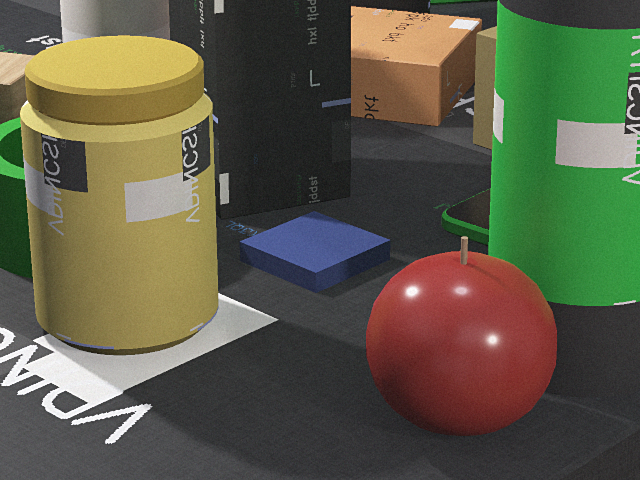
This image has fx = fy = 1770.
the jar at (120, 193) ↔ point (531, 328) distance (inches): 6.7
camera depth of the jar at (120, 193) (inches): 27.2
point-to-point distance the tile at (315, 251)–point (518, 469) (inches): 7.3
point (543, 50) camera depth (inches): 25.4
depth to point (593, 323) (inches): 26.8
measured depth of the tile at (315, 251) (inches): 31.4
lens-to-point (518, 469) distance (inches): 25.4
